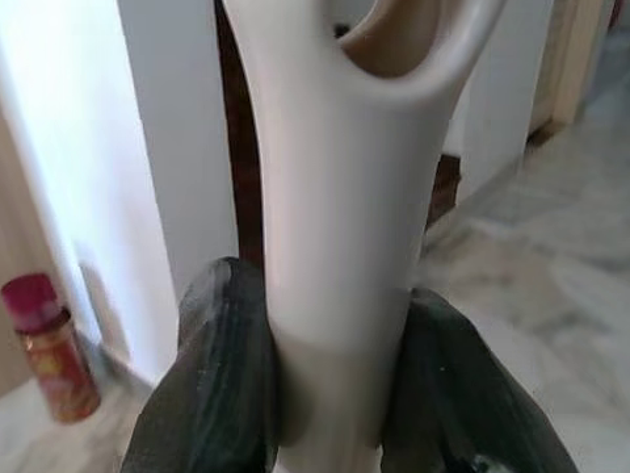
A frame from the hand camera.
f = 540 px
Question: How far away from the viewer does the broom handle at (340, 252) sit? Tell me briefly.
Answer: Close to 65 mm.

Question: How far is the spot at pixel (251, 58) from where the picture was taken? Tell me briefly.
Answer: Around 61 mm.

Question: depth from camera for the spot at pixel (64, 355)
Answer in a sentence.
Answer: The spot at pixel (64, 355) sits about 973 mm away.

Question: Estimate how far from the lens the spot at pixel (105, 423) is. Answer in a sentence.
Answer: It's about 1047 mm away.

